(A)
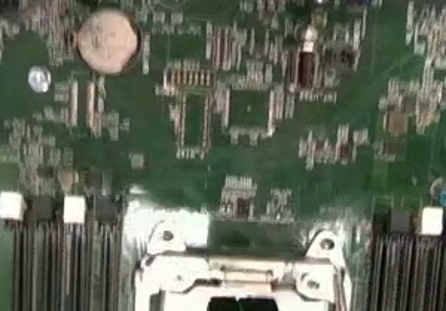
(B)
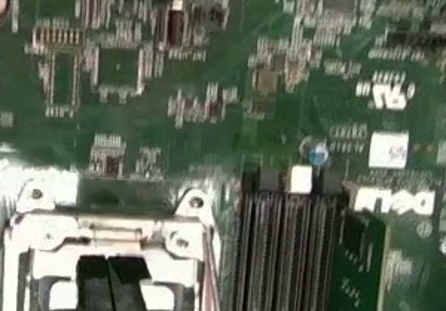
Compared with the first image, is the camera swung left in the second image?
no

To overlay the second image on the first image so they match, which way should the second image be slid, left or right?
right

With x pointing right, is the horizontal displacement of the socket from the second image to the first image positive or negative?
positive

